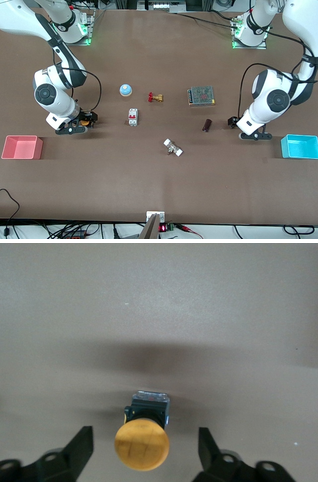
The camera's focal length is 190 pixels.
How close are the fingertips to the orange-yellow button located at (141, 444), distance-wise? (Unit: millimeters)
32 millimetres
